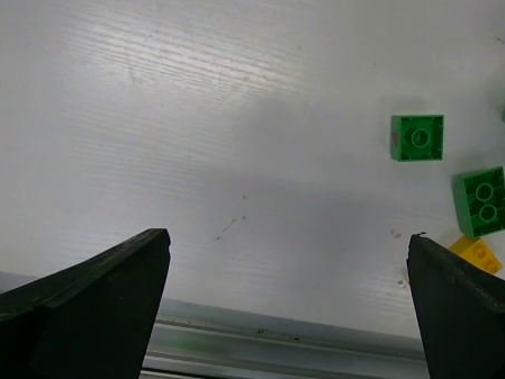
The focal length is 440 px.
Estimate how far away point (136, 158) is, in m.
0.311
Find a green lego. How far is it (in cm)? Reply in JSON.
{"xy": [417, 135], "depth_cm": 31.2}
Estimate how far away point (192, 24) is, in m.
0.298
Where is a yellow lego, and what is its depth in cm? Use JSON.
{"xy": [475, 251], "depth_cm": 32.9}
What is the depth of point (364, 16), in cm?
30.8
